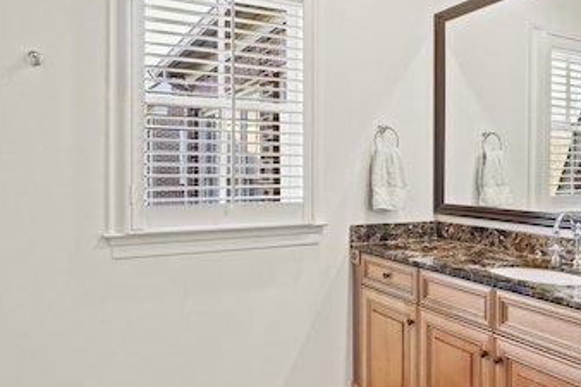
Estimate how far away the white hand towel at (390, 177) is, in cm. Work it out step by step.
Edges: (384, 144), (384, 211)
Actual span ≈ 35.0 cm
Apparent span = 211 − 144 = 67 px
Focal length ≈ 540 px
Distance = focal length × actual span ÷ apparent span = 540 × 35.0 ÷ 67 = 282.1 cm
